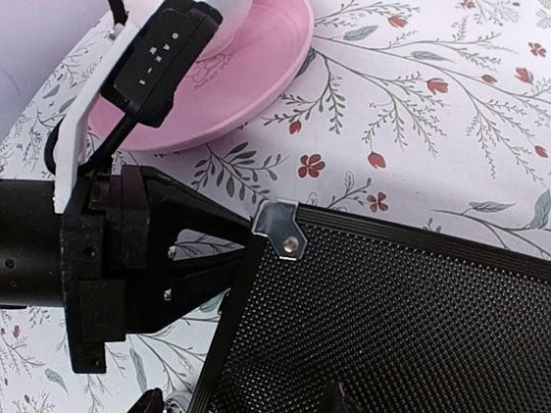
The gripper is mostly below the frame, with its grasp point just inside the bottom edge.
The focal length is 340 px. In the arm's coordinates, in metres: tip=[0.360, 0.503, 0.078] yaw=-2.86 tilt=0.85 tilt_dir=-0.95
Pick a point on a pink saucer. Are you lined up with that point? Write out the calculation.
Pink saucer: pixel (248, 69)
Where the gripper would land, going straight down: (253, 400)
Error right in the image ≈ -0.014 m
Error up in the image ≈ 0.205 m
Image right, in the arm's axes = (cos(yaw), sin(yaw)) = (cos(-2.86), sin(-2.86)) = (-0.961, -0.278)
Image up, in the arm's axes = (-sin(yaw), cos(yaw)) = (0.278, -0.961)
Move = error right * image right + error up * image up = -0.014 * (-0.961, -0.278) + 0.205 * (0.278, -0.961) = (0.070, -0.193) m
Target = tip + move = (0.360, 0.503) + (0.070, -0.193) = (0.430, 0.310) m
Distance to move = sqrt(0.070^2 + (-0.193)^2) = 0.205 m
Lined up (within 0.02 m)? 0.205 >= 0.02, so no
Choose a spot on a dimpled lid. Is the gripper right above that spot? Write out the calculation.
Dimpled lid: pixel (414, 334)
Where the gripper would land, going straight down: (253, 400)
Error right in the image ≈ 0.053 m
Error up in the image ≈ 0.018 m
Image right, in the arm's axes = (cos(yaw), sin(yaw)) = (cos(-2.86), sin(-2.86)) = (-0.961, -0.278)
Image up, in the arm's axes = (-sin(yaw), cos(yaw)) = (0.278, -0.961)
Move = error right * image right + error up * image up = 0.053 * (-0.961, -0.278) + 0.018 * (0.278, -0.961) = (-0.046, -0.032) m
Target = tip + move = (0.360, 0.503) + (-0.046, -0.032) = (0.314, 0.471) m
Distance to move = sqrt((-0.046)^2 + (-0.032)^2) = 0.056 m
Lined up (within 0.02 m)? 0.056 >= 0.02, so no
